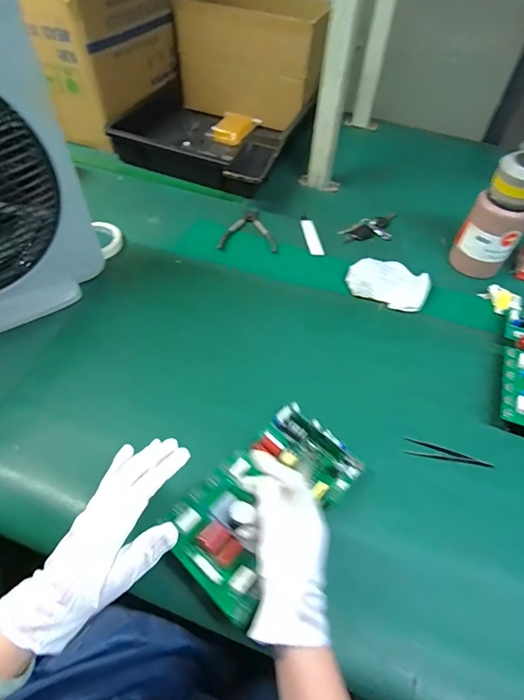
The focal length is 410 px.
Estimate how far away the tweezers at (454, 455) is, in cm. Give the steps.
Edges: (407, 449), (490, 468)
Physical size across the line of sight ~ 11.1 cm
Size in the image = sqrt((490 - 407)**2 + (468 - 449)**2) = 85 px
Depth = focal length * physical size / size in the image = 410 * 11.1 / 85 = 53.5 cm
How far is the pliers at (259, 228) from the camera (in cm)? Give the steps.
Edges: (216, 247), (278, 247)
Physical size across the line of sight ~ 12.1 cm
Size in the image = 278 - 216 = 62 px
Depth = focal length * physical size / size in the image = 410 * 12.1 / 62 = 80.0 cm
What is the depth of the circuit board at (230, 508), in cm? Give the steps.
Edges: (323, 426), (197, 583)
Physical size across the line of sight ~ 22.0 cm
Size in the image = sqrt((323 - 197)**2 + (583 - 426)**2) = 201 px
Depth = focal length * physical size / size in the image = 410 * 22.0 / 201 = 44.9 cm
